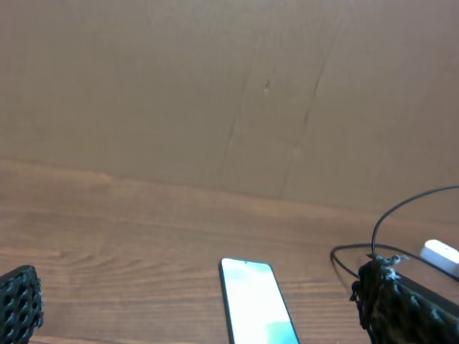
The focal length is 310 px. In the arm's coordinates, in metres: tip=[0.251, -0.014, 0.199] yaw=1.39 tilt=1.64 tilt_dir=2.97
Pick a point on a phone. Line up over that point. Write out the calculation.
Phone: pixel (254, 305)
Spot straight below the gripper: below the image
Error right in the image: about 0.123 m
Error up in the image: about 0.204 m
Image right, in the arm's axes = (cos(yaw), sin(yaw)) = (cos(1.39), sin(1.39)) = (0.180, 0.984)
Image up, in the arm's axes = (-sin(yaw), cos(yaw)) = (-0.984, 0.180)
Move = error right * image right + error up * image up = 0.123 * (0.180, 0.984) + 0.204 * (-0.984, 0.180) = (-0.179, 0.158) m
Goal = tip + move = (0.251, -0.014) + (-0.179, 0.158) = (0.072, 0.144) m
Length of the move = sqrt((-0.179)^2 + 0.158^2) = 0.239 m
Lined up to begin with (within 0.02 m)? 0.239 >= 0.02, so no
